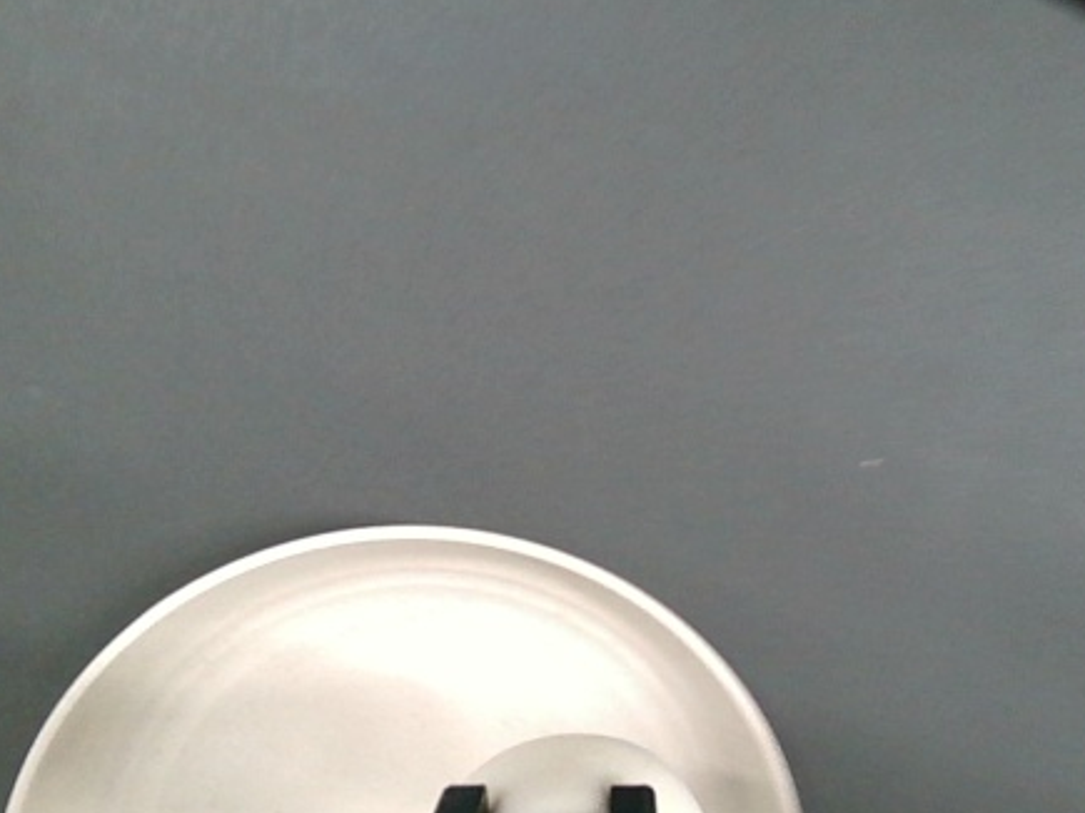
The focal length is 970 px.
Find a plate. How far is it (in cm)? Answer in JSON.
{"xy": [250, 756], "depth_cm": 24.6}
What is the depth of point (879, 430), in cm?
26.5
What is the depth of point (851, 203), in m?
0.254
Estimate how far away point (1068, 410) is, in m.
0.271
